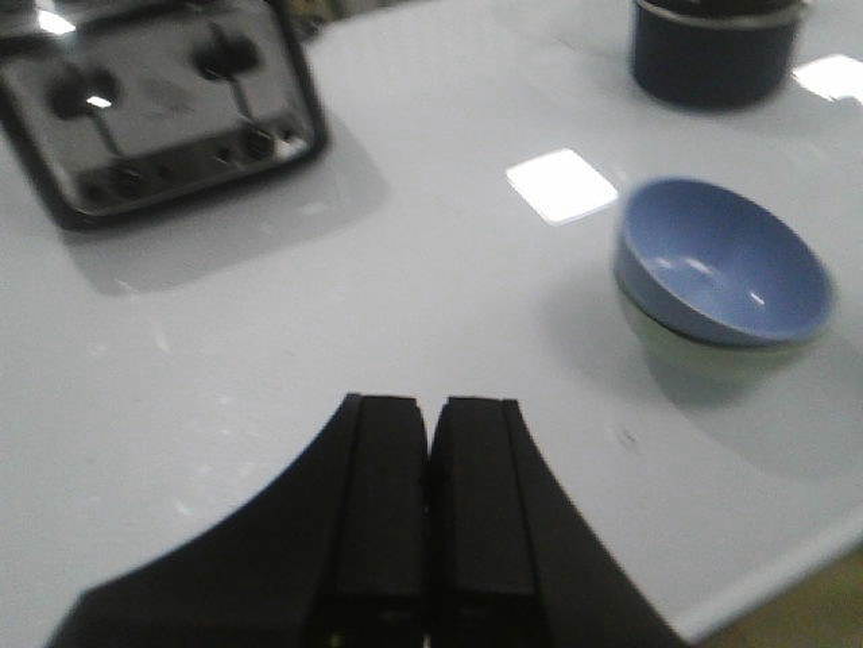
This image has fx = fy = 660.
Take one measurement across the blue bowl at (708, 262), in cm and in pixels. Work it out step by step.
Physical size ~ 13.0 cm
Opposite edges: (618, 233), (831, 304)
Size in the image = sqrt((831 - 618)**2 + (304 - 233)**2) = 225 px
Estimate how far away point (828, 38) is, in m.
0.76
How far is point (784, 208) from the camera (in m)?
0.55
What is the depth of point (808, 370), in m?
0.43
